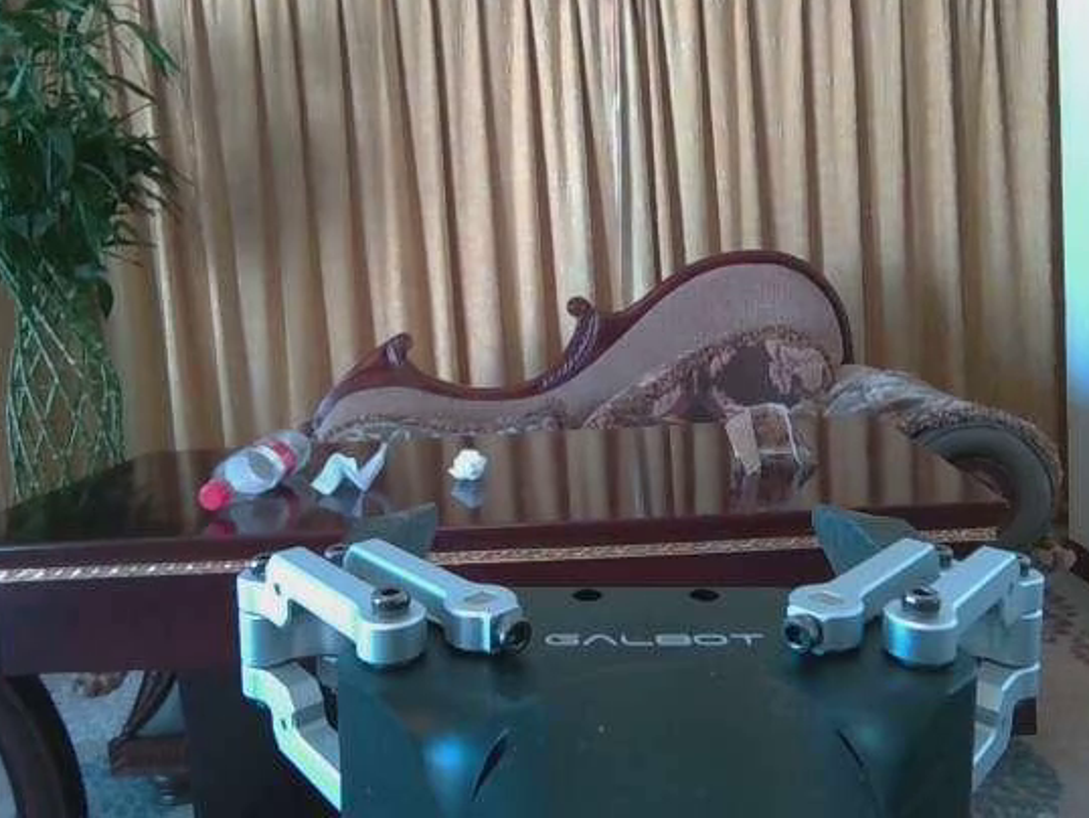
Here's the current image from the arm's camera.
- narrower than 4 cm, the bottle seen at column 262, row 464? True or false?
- false
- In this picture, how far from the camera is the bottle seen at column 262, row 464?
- I'd say 990 mm.
